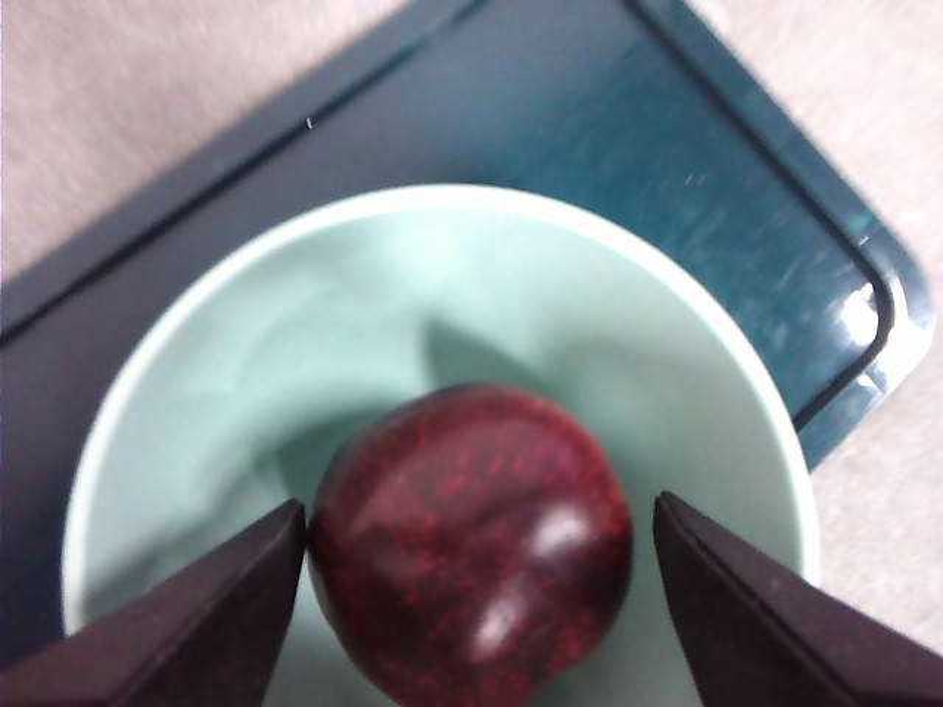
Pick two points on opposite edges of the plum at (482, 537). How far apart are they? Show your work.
Physical size ≈ 5.0 cm
Endpoints: (344, 644), (600, 448)
Size in pixels = √((600 − 344)² + (644 − 448)²) = 322 px
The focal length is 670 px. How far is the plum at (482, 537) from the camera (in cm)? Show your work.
Distance from the camera = focal length × physical size / size in pixels = 670 × 5.0 / 322 = 10.4 cm
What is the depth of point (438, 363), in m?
0.170
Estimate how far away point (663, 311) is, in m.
0.130
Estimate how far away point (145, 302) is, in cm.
16.6
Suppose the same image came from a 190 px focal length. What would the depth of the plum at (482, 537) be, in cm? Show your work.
Distance from the camera = focal length × physical size / size in pixels = 190 × 5.0 / 322 = 3.0 cm
